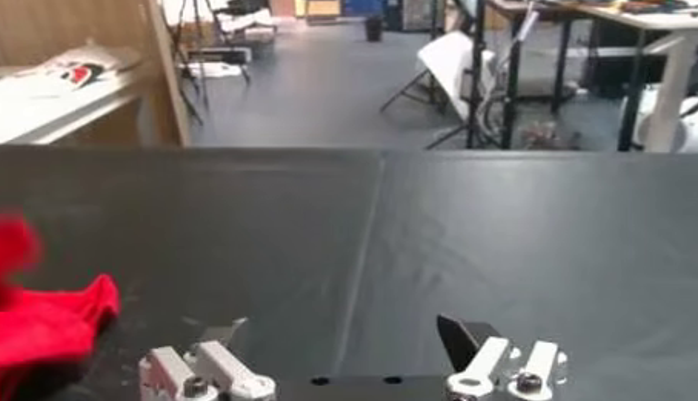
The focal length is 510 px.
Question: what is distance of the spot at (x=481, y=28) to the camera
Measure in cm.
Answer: 217.3 cm

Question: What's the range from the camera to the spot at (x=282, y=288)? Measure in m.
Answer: 0.378 m

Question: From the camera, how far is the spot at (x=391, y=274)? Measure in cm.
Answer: 38.8 cm

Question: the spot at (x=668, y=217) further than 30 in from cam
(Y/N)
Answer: N

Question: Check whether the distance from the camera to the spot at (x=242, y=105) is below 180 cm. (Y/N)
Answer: N

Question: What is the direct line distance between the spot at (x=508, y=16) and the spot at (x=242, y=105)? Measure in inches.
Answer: 87.7 in

